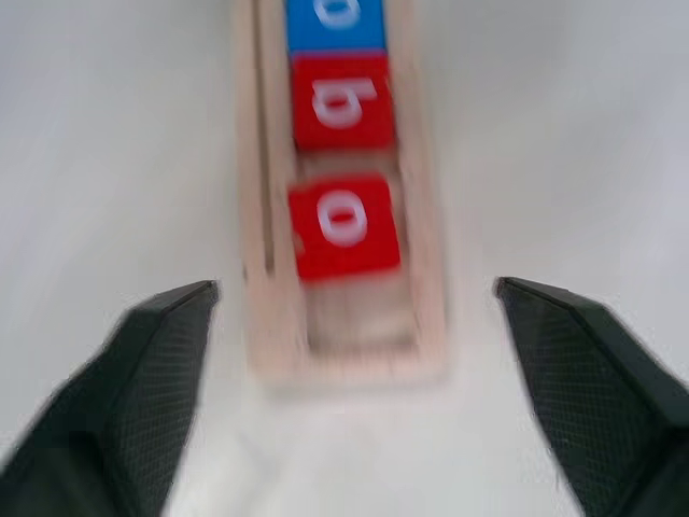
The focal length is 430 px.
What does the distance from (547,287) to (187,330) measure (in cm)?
7.5

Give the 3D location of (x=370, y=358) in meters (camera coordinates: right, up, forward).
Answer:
(0.011, -0.034, 0.147)

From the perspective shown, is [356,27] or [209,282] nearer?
[209,282]

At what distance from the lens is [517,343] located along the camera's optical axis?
94 mm

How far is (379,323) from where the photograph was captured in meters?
0.146

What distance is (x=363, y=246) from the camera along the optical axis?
0.436ft

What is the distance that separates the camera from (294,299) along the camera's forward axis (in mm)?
140

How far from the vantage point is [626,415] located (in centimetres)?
6.1

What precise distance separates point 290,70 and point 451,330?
0.110 m

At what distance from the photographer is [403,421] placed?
0.155 m

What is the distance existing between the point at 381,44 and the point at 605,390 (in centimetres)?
12.8

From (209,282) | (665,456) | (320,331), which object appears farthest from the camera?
(320,331)

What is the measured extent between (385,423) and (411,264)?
0.196ft

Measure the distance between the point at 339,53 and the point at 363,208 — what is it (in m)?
0.057

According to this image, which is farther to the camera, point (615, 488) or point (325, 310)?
point (325, 310)

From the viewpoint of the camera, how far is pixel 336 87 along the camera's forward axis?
5.68 inches

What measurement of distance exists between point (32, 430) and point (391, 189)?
0.382ft

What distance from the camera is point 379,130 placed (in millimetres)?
143

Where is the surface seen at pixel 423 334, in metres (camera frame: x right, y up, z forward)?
(0.029, -0.026, 0.145)

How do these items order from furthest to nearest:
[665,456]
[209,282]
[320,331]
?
1. [320,331]
2. [209,282]
3. [665,456]

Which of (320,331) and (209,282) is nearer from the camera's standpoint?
(209,282)

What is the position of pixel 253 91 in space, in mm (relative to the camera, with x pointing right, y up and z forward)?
(-30, 60, 152)

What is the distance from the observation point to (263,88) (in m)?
0.153
